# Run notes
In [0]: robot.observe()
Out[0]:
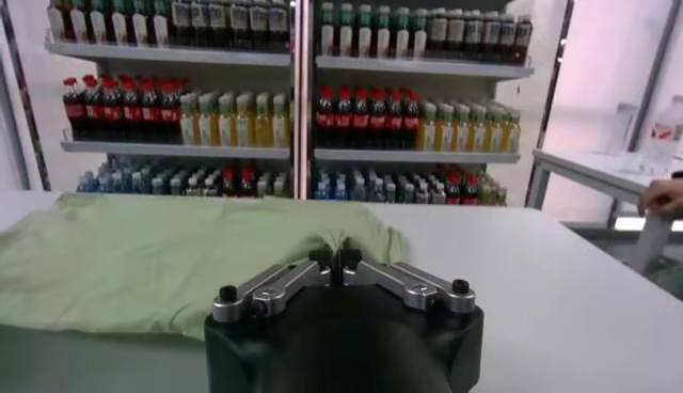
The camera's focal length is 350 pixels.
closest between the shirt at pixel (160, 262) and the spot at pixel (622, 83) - the shirt at pixel (160, 262)
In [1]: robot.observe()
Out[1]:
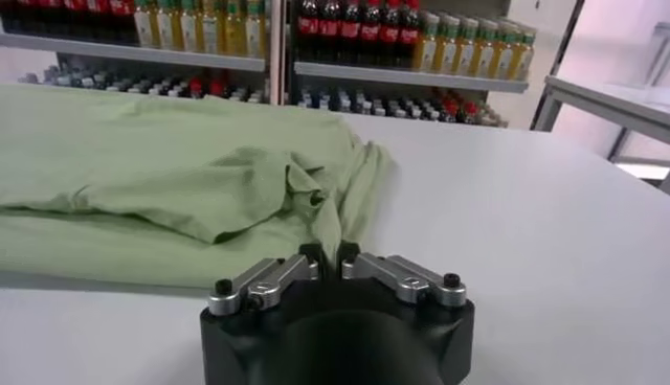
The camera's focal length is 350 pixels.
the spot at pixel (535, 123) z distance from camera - 127 cm
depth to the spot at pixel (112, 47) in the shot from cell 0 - 129 cm
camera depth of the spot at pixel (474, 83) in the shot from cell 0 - 178 cm
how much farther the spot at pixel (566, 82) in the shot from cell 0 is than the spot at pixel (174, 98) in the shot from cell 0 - 73 cm
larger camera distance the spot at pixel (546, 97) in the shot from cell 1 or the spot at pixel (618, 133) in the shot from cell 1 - the spot at pixel (618, 133) in the shot from cell 1
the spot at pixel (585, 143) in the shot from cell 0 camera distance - 226 cm
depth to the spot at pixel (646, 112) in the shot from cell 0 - 218 cm
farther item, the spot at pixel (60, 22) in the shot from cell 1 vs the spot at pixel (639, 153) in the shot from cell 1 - the spot at pixel (639, 153) in the shot from cell 1
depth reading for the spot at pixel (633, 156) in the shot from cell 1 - 228 cm
